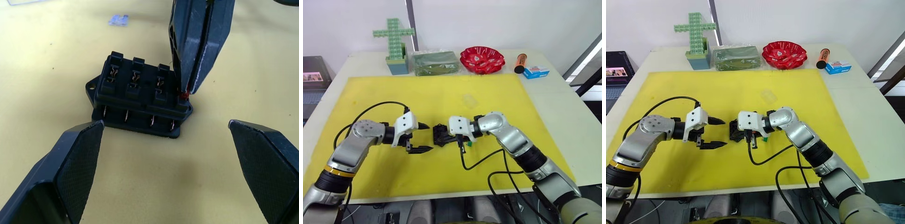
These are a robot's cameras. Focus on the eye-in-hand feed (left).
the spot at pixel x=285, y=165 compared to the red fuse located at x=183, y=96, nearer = spot at pixel x=285, y=165
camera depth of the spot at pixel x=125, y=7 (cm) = 21
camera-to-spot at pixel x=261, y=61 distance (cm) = 17
